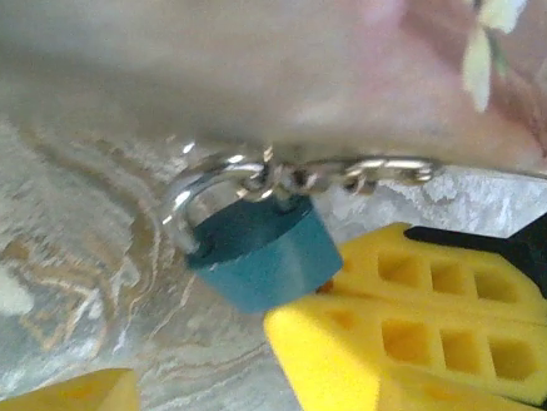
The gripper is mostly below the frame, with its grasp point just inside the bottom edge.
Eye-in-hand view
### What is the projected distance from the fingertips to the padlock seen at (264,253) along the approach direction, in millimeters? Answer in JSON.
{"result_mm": 13}

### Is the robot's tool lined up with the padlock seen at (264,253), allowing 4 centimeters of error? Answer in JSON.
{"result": true}

